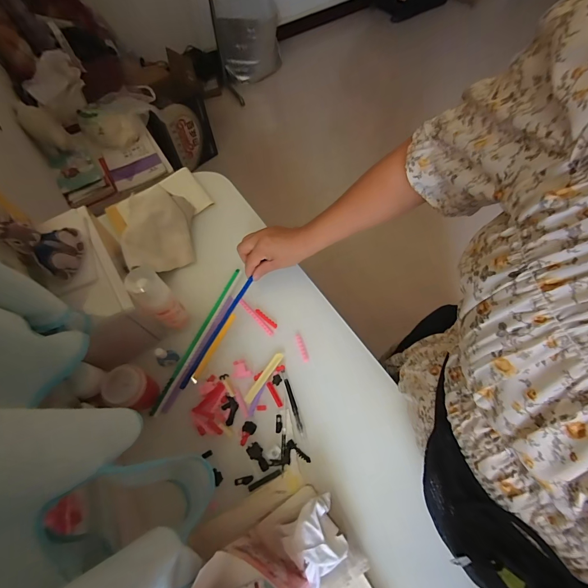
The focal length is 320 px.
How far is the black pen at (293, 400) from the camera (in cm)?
48.3
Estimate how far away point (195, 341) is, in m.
0.538
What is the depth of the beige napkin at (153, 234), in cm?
60.6
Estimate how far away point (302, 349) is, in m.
0.524
